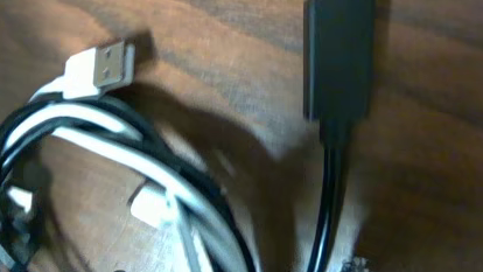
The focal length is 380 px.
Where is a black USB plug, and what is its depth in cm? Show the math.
Location: (338, 7)
Edges: (305, 54), (371, 54)
Size in pixels = 371 - 305 = 66 px
Real size ≈ 1.5 cm
Distance = focal length * real size / size in pixels = 380 * 1.5 / 66 = 8.6 cm
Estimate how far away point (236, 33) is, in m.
0.102
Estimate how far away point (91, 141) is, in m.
0.110
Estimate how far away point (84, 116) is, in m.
0.113
